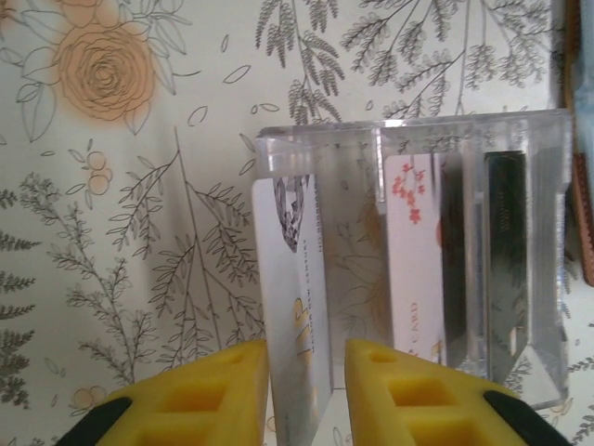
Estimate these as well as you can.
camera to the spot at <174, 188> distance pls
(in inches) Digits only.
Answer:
6.4
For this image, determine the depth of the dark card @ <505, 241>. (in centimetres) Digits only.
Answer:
13.0
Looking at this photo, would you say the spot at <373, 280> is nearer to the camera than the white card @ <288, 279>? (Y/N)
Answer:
N
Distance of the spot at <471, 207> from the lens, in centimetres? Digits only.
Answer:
11.9
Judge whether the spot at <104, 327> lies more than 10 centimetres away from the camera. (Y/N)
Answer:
Y
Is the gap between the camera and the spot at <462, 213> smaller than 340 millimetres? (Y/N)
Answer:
Y
